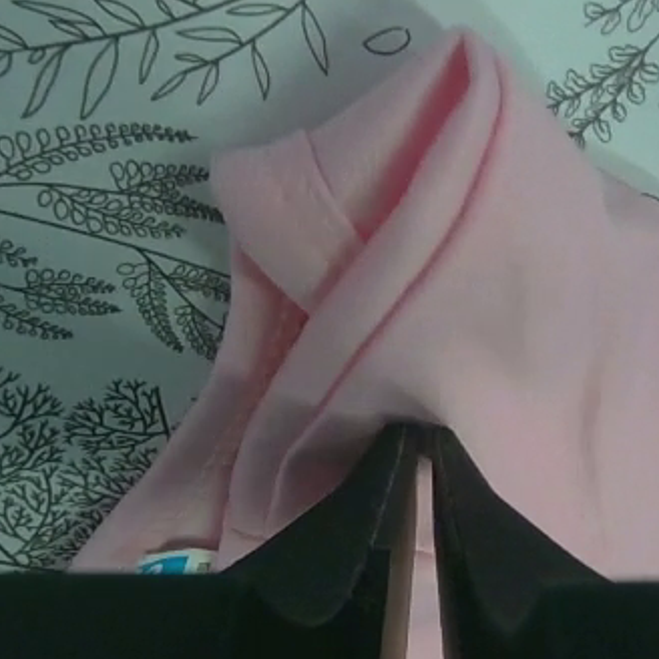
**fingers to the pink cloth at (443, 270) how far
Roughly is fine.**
approximately 39 millimetres

